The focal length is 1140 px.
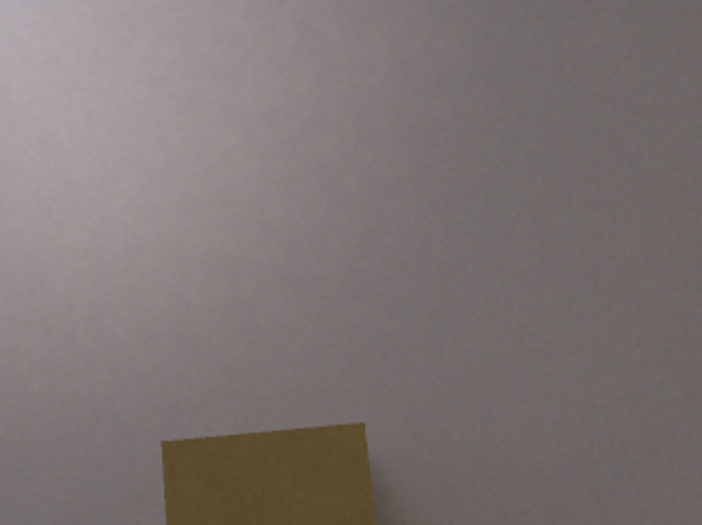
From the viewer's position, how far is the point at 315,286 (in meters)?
0.178

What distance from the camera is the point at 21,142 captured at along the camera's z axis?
186 millimetres

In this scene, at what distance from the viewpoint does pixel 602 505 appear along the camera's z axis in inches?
6.63

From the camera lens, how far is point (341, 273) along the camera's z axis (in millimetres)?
179

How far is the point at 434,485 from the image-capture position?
0.555 ft

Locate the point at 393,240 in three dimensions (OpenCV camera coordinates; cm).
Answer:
(0.7, -0.3, 18.0)

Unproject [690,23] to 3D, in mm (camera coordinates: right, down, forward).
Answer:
(55, -39, 191)

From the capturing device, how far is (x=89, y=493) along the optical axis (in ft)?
0.554

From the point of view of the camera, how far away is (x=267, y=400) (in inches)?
6.81

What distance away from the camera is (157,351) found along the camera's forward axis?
175 millimetres

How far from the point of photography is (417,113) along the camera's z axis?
187 millimetres
